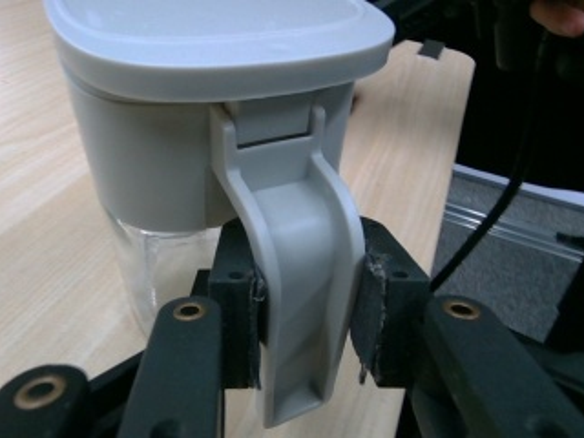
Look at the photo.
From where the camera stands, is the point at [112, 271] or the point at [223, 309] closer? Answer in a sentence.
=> Weighing the point at [112, 271] against the point at [223, 309] for camera distance, the nearer is the point at [223, 309].
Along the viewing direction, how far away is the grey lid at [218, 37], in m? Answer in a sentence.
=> The picture puts the grey lid at [218, 37] at a depth of 0.067m.
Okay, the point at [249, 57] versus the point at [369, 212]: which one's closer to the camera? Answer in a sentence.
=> From the camera's viewpoint, the closer of the point at [249, 57] and the point at [369, 212] is the point at [249, 57].
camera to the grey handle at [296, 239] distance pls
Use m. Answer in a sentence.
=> The camera is separated from the grey handle at [296, 239] by 0.075m.
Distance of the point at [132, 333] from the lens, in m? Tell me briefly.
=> The point at [132, 333] is at a depth of 0.150m.
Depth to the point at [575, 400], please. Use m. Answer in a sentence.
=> The z-distance from the camera to the point at [575, 400] is 0.067m.
